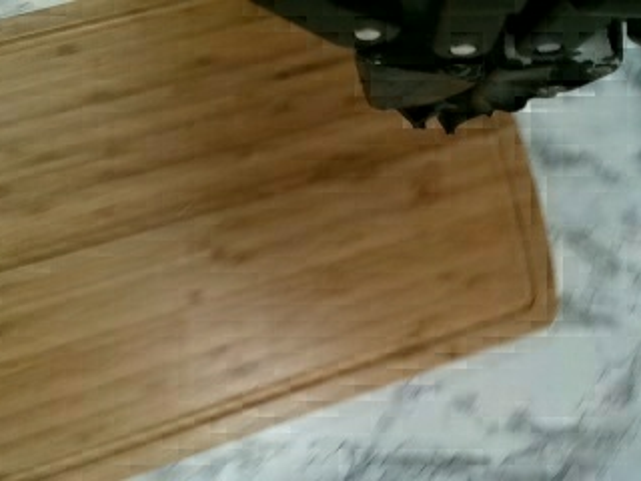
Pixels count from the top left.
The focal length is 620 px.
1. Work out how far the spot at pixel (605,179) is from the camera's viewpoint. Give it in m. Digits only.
0.448
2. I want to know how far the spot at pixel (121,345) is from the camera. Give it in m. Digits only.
0.376
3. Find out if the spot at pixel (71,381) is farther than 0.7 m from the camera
no
